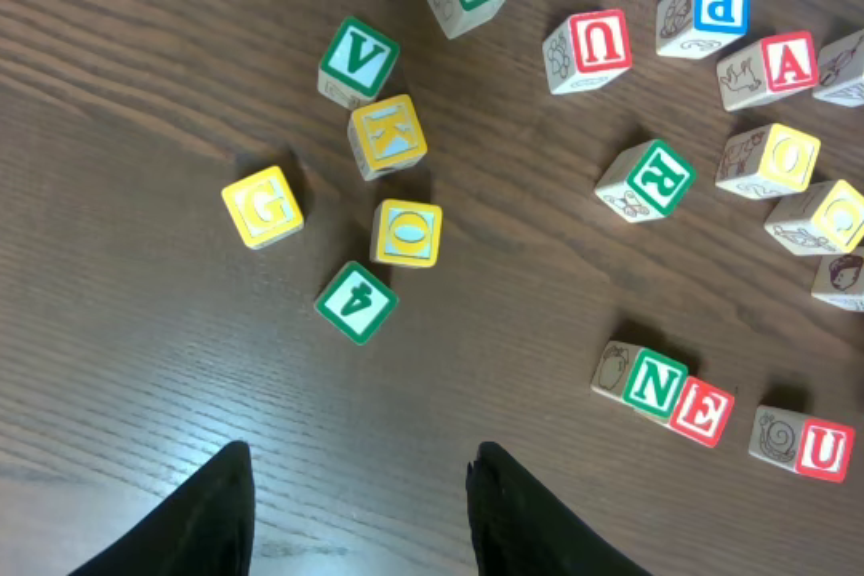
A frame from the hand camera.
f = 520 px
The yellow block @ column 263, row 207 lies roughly 6.7 inches from the fingertips.
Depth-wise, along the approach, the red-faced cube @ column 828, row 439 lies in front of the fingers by 5.6 inches.
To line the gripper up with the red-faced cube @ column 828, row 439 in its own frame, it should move 10.0 inches right and 4.8 inches down.
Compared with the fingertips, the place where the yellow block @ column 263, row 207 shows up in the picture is higher.
